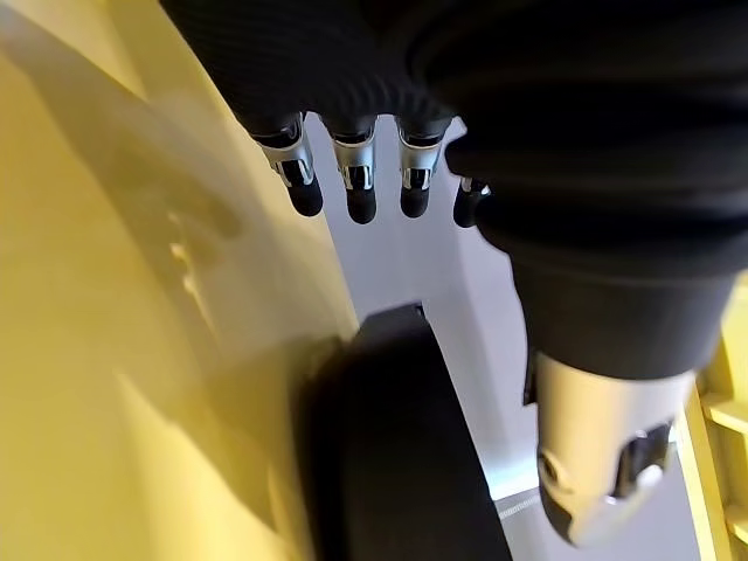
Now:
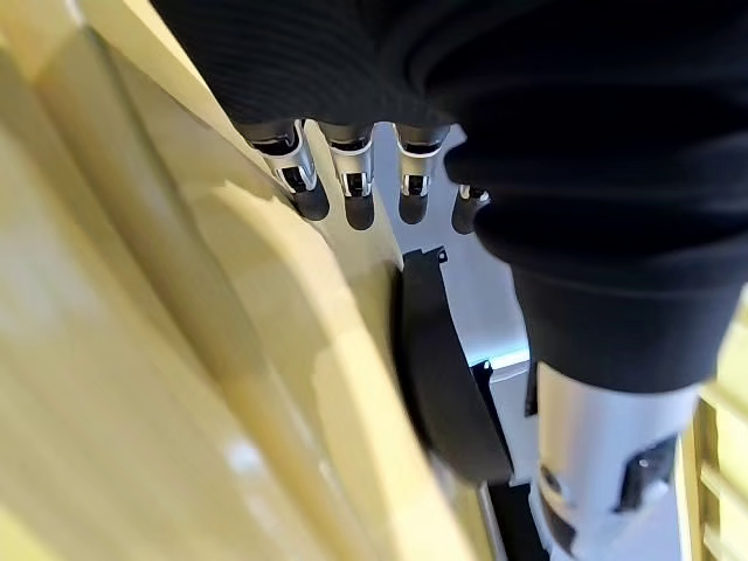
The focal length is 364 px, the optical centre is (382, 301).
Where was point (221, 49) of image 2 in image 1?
on the gripper
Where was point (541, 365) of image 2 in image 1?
on the gripper
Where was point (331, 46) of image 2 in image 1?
on the gripper
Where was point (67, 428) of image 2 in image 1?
out of view
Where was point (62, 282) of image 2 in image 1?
out of view
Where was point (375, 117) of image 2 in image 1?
on the gripper
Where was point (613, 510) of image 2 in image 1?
on the gripper
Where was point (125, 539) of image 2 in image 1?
out of view
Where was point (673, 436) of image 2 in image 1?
on the gripper
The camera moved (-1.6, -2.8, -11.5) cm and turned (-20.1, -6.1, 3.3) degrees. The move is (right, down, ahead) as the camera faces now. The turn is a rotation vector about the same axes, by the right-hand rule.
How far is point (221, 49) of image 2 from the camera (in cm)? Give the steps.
Match in image 1: it moves with the camera, so can't triangulate
Depth by eye ≈ 6.8 cm
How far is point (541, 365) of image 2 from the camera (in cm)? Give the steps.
Match in image 1: it moves with the camera, so can't triangulate
Depth by eye ≈ 6.8 cm
